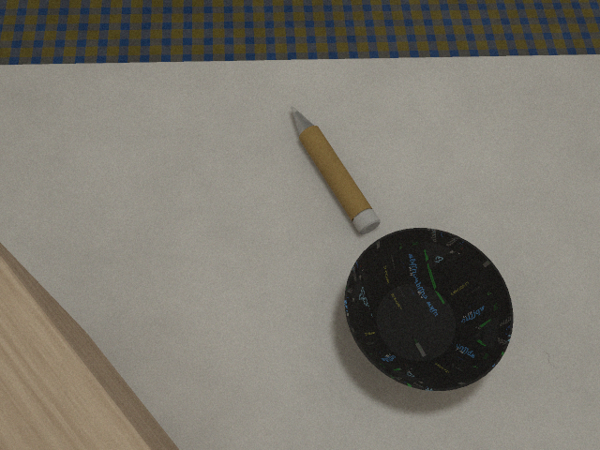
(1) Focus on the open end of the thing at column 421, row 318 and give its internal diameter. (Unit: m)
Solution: 0.094
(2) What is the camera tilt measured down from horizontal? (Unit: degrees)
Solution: 65
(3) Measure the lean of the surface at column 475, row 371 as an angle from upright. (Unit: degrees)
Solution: 28
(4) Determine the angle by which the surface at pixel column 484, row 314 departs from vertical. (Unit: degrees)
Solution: 36
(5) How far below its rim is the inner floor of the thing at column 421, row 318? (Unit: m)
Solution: 0.033
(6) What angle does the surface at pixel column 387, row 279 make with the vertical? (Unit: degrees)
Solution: 39
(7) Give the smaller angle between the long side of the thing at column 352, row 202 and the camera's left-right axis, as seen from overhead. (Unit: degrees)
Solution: 61
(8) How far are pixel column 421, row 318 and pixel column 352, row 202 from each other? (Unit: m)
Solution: 0.086
